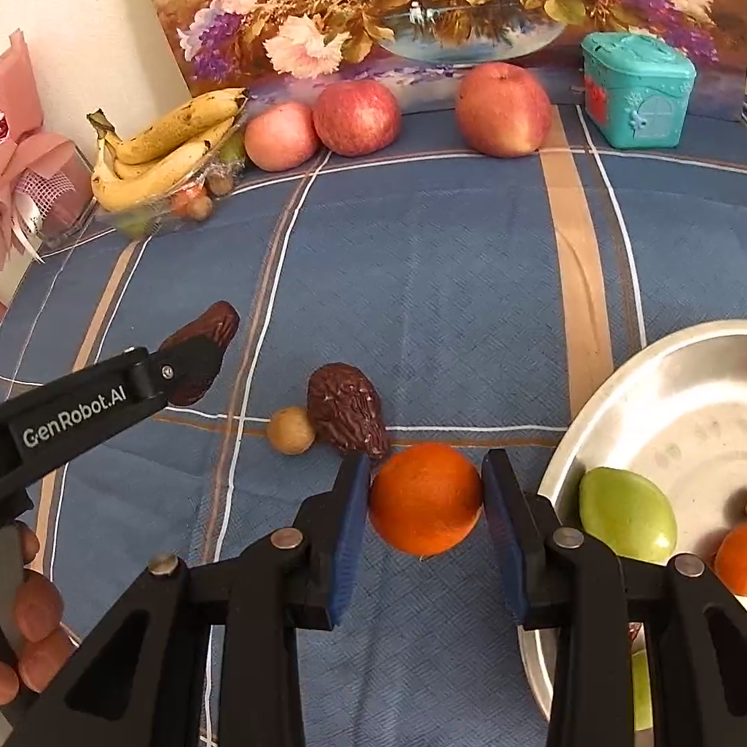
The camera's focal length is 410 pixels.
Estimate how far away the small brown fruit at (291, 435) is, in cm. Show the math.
Physical size: about 2.5 cm
Edges: (280, 410), (299, 453)
Size in the image = sqrt((299 - 280)^2 + (453 - 410)^2) = 47 px
Distance = focal length * physical size / size in the image = 410 * 2.5 / 47 = 21.8 cm
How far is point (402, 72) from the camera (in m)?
0.320
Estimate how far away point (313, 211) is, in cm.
30.3
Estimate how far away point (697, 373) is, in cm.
17.4
